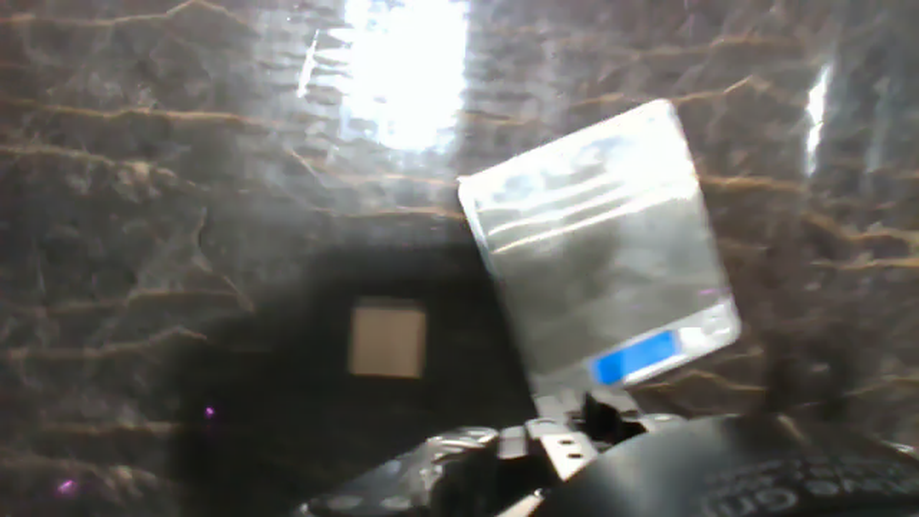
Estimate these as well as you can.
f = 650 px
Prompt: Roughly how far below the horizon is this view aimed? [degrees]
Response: 82

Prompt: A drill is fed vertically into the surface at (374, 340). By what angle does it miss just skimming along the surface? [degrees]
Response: 90

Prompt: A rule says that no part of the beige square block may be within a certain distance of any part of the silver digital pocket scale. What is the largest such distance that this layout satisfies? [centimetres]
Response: 4

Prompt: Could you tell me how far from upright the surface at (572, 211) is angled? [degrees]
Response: 88

